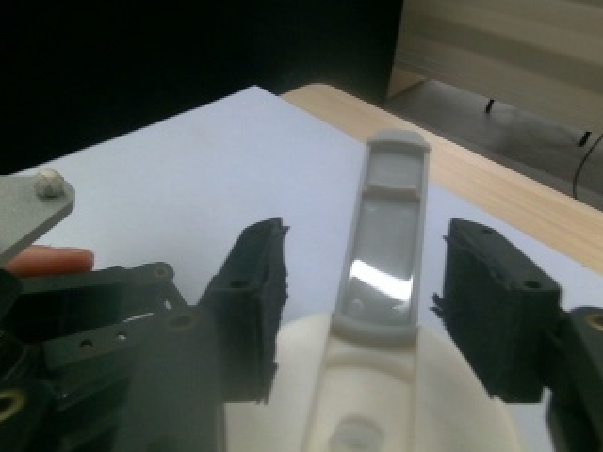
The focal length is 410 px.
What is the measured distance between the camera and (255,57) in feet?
2.900

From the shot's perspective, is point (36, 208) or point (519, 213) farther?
point (519, 213)

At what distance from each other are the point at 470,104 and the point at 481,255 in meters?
2.009

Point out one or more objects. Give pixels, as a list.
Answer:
- lid (374, 394)
- grey handle (387, 245)

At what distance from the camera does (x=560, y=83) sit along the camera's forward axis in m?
1.165

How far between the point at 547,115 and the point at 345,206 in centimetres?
122.0

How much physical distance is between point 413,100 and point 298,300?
72.54 inches

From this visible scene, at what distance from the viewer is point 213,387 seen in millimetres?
55

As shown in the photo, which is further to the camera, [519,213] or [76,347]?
[519,213]

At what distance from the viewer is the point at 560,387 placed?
62 mm

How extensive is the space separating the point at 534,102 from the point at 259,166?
121.7 centimetres

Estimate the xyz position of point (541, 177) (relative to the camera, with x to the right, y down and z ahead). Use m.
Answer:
(0.882, -0.176, 1.440)

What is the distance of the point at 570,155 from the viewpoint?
1.529m

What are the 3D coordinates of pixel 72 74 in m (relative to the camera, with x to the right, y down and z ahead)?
(-0.353, -0.235, 0.656)

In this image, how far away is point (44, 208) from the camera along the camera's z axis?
0.089 metres

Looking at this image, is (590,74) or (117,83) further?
(590,74)

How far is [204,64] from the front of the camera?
80.7cm

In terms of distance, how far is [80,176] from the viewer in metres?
0.380
